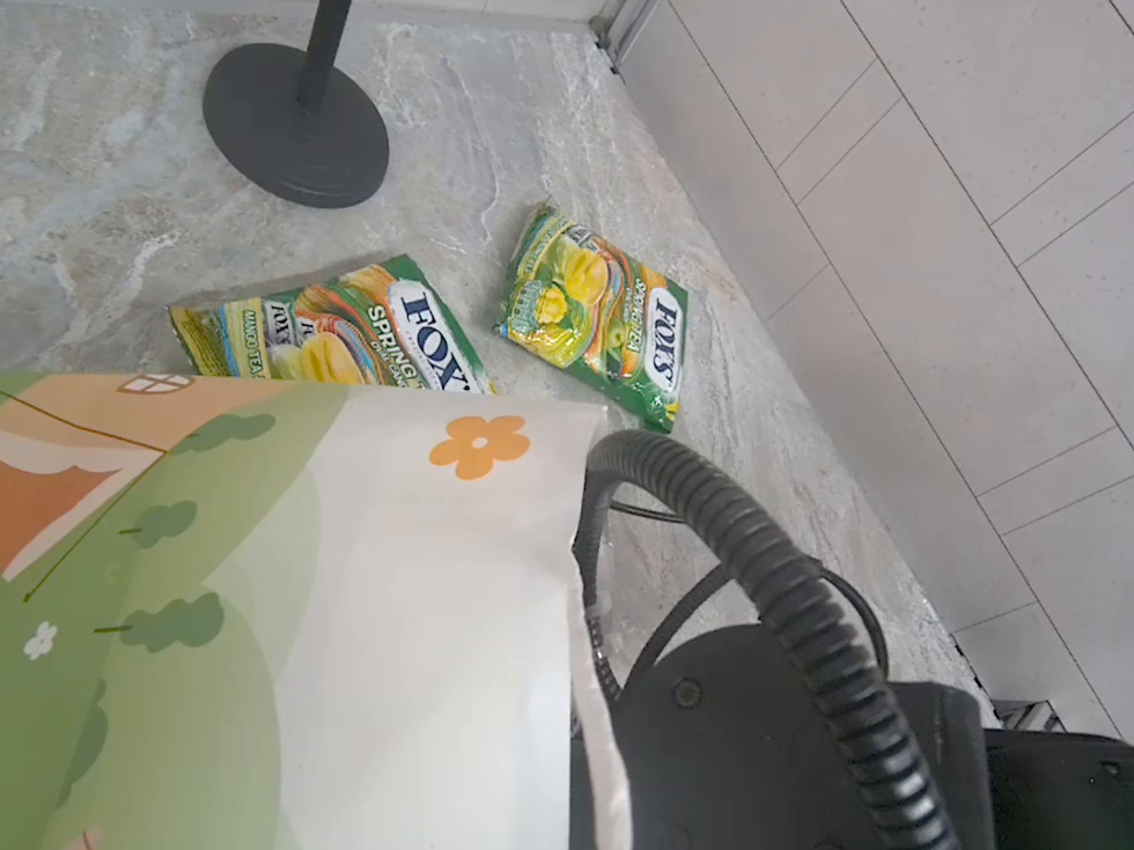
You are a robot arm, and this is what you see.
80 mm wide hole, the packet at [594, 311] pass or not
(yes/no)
No

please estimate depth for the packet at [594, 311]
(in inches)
22.2

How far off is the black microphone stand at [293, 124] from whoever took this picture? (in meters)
0.487

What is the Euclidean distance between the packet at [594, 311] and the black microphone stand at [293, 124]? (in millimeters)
225

